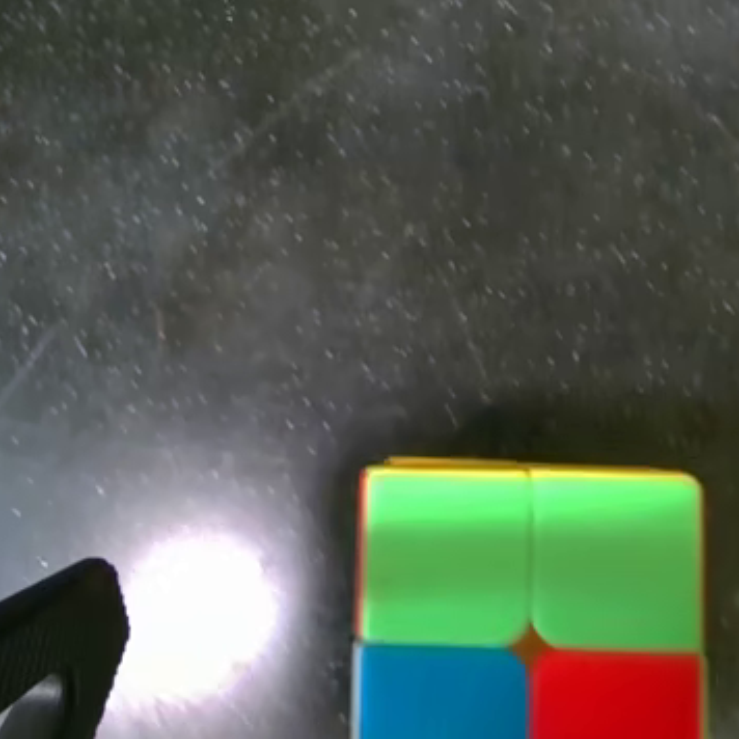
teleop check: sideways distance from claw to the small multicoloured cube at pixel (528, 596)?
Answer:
0.011 m to the right
